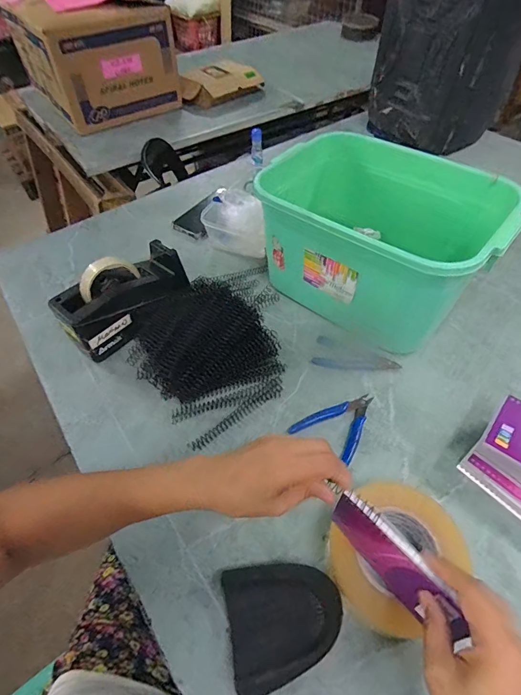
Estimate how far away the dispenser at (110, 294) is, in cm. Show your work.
Edge pixels: (69, 337), (172, 248)
Real size across the view: about 21.2 cm
Apparent size = sqrt((172 - 69)^2 + (337 - 248)^2) = 136 px
Focal length: about 380 px
Depth = focal length * real size / apparent size = 380 * 21.2 / 136 = 59.2 cm
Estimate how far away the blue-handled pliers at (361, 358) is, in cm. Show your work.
Edge pixels: (316, 342), (401, 367)
Real size across the view: about 13.6 cm
Apparent size = sqrt((401 - 316)^2 + (367 - 342)^2) = 89 px
Depth = focal length * real size / apparent size = 380 * 13.6 / 89 = 58.1 cm
